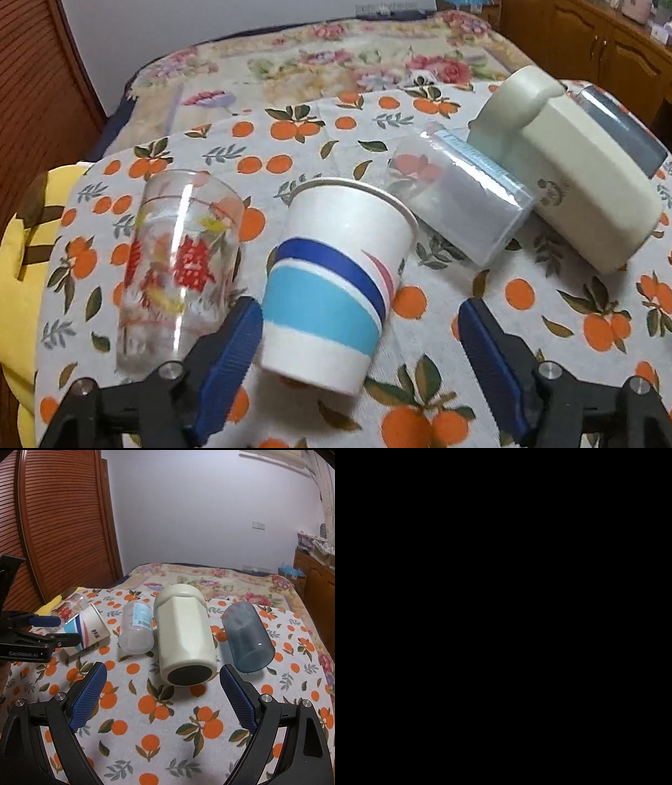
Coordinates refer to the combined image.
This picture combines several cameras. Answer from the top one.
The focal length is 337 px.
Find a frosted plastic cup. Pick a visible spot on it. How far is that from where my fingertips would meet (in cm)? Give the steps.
Where the fingertips would meet: pixel (362, 302), depth ≈ 13.1 cm
Frosted plastic cup: pixel (466, 201), depth ≈ 17.4 cm
Forward = object depth − fingertip depth = 17.4 − 13.1 = 4.3 cm
Right of the fingertips ≈ 5.6 cm
Down from the fingertips ≈ -4.2 cm
Distance = √(forward² + right² + down²) = √(4.3² + 5.6² + (-4.2)²) = 8.2 cm
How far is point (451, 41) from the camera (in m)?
1.077
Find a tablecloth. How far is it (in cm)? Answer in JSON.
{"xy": [419, 442], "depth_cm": 13.4}
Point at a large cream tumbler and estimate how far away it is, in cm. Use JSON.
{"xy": [578, 185], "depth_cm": 16.6}
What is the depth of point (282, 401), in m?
0.147
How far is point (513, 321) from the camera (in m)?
0.175
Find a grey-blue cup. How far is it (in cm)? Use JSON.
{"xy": [622, 127], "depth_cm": 21.7}
